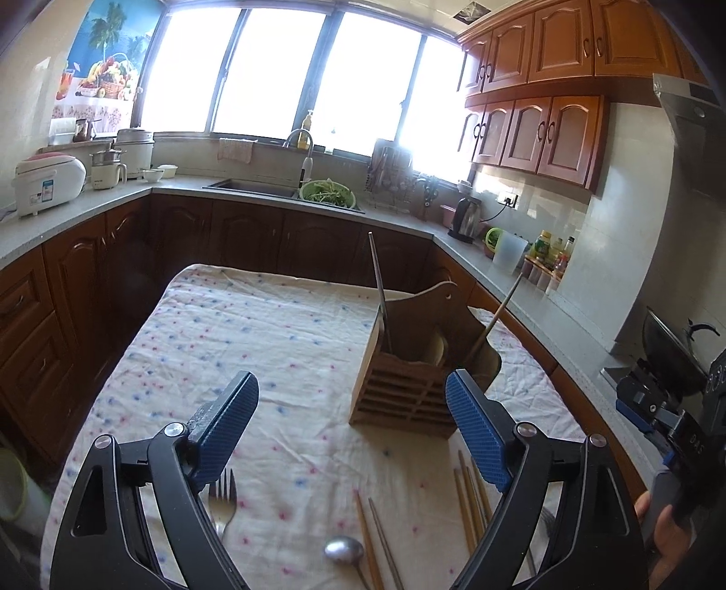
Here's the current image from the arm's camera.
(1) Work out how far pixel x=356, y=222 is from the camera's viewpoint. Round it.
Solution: 1.3 metres
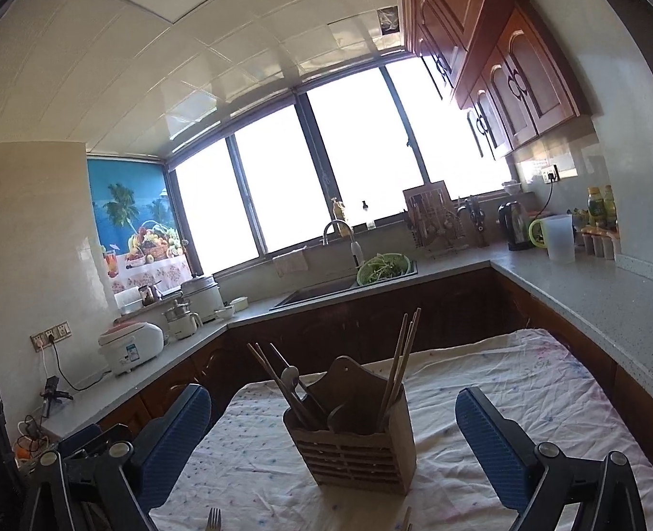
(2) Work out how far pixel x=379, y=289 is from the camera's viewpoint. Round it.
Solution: 1.3 metres
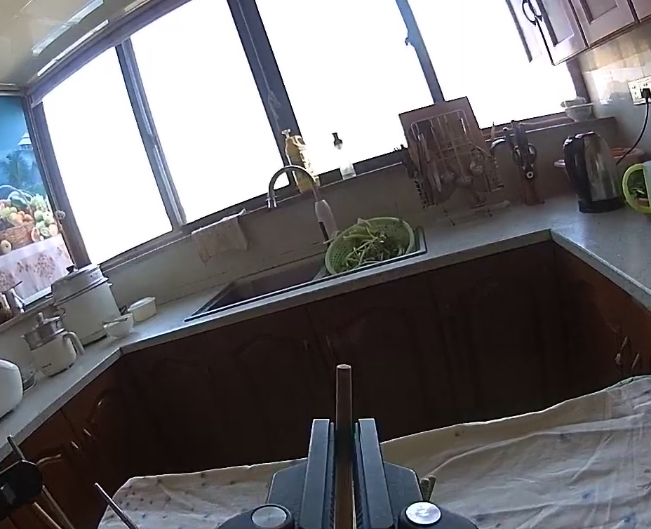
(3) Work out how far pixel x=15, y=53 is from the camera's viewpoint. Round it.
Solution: 1.6 metres
